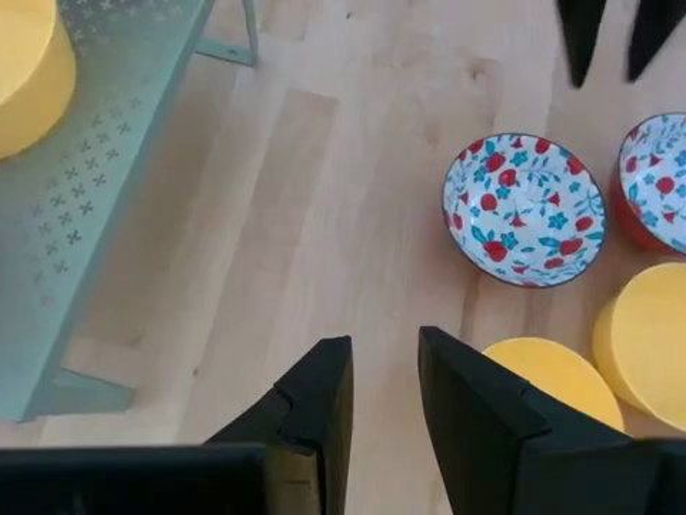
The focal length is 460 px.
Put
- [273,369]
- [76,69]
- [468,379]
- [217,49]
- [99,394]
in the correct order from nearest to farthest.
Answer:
1. [468,379]
2. [76,69]
3. [99,394]
4. [273,369]
5. [217,49]

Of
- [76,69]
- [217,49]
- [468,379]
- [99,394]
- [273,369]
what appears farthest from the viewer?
[217,49]

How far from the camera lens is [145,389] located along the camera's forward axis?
32.8cm

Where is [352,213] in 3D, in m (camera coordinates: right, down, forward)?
(0.007, -0.035, 0.376)

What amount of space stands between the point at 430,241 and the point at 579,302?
127mm

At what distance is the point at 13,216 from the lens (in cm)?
22.5

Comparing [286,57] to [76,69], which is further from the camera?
[286,57]

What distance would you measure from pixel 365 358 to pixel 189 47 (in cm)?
23.5

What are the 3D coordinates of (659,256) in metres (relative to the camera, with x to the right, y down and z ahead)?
(0.262, -0.001, 0.382)

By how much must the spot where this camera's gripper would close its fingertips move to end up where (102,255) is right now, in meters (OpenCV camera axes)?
(-0.130, -0.021, 0.121)

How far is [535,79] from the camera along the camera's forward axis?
1.386 ft

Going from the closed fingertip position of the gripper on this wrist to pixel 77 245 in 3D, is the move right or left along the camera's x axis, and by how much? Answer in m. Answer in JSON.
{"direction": "left", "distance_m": 0.138}

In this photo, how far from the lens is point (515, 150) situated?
34.8 cm

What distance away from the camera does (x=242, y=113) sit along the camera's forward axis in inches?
15.56

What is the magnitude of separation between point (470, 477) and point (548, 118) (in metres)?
0.41

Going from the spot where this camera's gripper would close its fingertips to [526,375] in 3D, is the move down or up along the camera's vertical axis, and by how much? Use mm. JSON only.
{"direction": "down", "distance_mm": 60}

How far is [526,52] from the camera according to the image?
43.0cm

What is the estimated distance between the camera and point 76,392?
249mm

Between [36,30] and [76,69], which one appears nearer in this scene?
[36,30]

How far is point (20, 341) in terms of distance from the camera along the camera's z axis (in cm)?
20.8

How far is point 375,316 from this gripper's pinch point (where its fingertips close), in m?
0.25

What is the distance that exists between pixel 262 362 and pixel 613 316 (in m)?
0.25

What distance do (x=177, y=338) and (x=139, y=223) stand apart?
97 mm

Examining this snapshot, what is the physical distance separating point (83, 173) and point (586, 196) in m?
0.33

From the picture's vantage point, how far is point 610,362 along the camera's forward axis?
0.32 metres

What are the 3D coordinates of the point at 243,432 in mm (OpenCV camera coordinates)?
(-13, 23, 61)

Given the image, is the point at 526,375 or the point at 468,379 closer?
the point at 468,379
